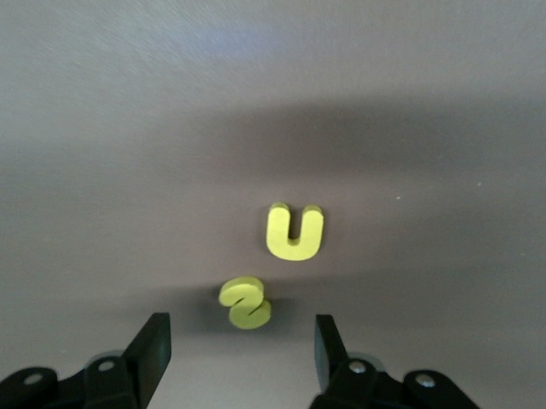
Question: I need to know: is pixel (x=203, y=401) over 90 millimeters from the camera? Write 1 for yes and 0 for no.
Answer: 1

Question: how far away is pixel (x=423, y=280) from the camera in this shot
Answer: Somewhere near 167 millimeters.

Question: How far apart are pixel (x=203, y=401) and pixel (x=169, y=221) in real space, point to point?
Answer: Somewhere around 105 millimeters.

